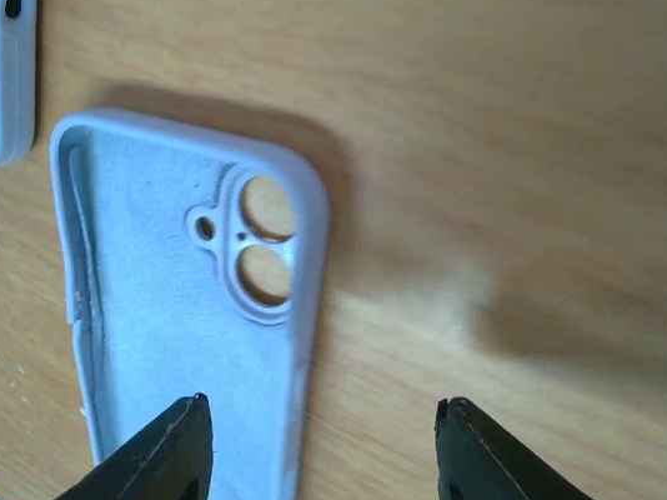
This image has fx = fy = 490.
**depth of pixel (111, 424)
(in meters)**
0.172

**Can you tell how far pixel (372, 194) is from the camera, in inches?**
4.1

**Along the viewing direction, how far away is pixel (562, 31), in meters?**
0.080

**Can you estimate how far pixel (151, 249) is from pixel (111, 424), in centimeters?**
8.0

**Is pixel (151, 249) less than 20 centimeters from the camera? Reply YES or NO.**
YES.

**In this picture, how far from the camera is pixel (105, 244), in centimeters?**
13.9

